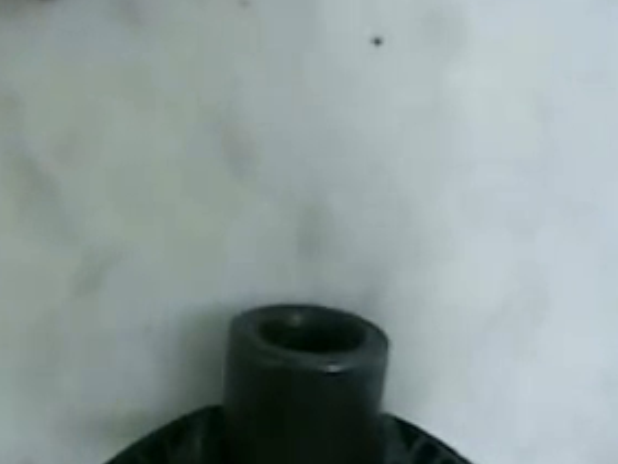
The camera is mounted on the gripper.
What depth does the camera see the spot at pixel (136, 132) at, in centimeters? 11.2cm
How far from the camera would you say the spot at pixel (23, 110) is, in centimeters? 11.1cm
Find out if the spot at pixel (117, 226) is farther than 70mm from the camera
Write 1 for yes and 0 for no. 1
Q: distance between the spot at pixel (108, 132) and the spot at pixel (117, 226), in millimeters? 11mm
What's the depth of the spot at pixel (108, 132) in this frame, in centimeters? 11.2cm
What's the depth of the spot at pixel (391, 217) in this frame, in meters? 0.115m
